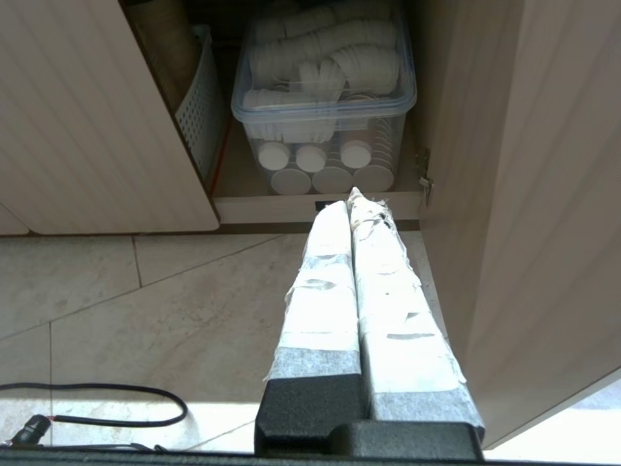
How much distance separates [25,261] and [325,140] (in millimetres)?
732

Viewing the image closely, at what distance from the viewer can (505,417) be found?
47.0cm

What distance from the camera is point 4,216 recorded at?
0.862 meters

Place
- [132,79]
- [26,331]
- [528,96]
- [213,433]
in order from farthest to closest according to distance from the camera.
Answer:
[26,331], [213,433], [132,79], [528,96]

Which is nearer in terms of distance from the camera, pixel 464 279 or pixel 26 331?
pixel 464 279

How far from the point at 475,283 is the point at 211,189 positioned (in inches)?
23.07

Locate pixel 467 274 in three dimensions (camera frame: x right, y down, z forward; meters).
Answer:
(0.213, 0.057, 0.564)

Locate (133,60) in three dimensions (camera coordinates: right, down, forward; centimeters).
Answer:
(-23.2, -22.6, 54.6)

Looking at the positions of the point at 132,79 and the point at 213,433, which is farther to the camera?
the point at 213,433

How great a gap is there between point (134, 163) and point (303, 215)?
1.061 feet

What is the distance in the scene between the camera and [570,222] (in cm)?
30.6

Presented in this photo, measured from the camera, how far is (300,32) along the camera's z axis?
816mm

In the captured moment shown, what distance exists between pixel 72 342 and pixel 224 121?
56.7cm

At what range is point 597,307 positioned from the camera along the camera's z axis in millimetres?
282

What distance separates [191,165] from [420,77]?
42.1 centimetres

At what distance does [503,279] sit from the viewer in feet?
1.456

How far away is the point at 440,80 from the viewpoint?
1.971 feet

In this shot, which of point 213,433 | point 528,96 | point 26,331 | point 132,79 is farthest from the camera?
point 26,331

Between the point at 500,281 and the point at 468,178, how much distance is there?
13.8 centimetres

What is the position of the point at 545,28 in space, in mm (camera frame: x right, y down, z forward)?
(180, -156, 313)

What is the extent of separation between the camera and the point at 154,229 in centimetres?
87.7

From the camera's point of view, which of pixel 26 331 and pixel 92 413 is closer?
pixel 92 413

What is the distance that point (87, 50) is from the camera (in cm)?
53.8
